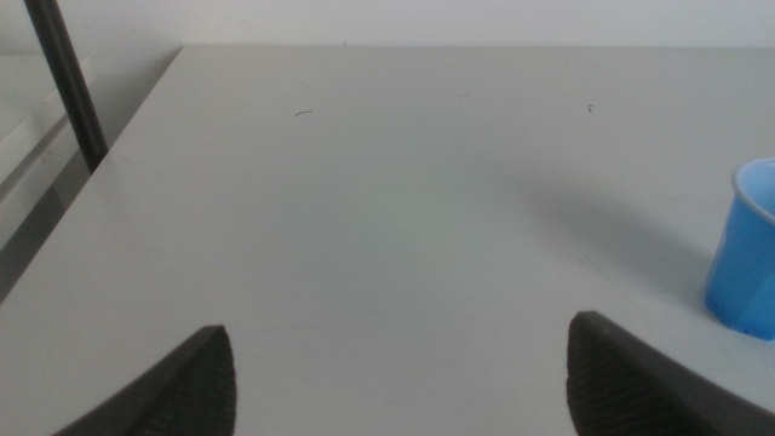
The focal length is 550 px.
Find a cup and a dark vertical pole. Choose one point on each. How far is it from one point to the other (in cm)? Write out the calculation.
Cup: at (745, 252), depth ≈ 27.2 cm
Dark vertical pole: at (67, 79), depth ≈ 39.2 cm
Gap in the image plane ≈ 42.3 cm
Depth gap = 39.2 − 27.2 = 12.0 cm
Distance = √(gap in the image plane² + depth gap²) = √(42.3² + 12.0²) = 44.0 cm
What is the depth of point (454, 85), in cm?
53.4
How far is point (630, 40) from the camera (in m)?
0.605
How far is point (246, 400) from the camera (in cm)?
25.9
